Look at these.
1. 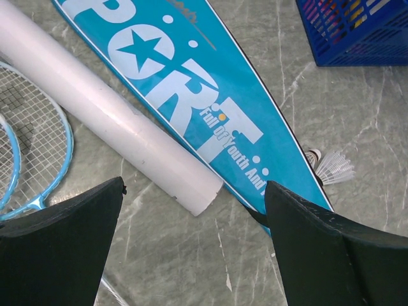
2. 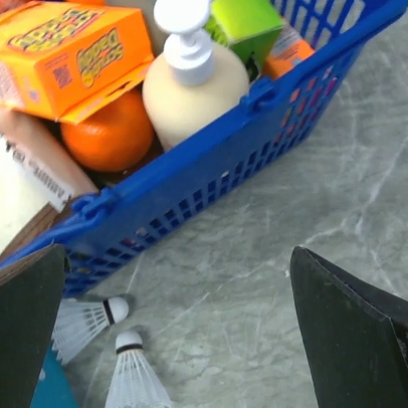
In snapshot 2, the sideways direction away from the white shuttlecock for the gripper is right.
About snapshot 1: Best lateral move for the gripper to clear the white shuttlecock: left.
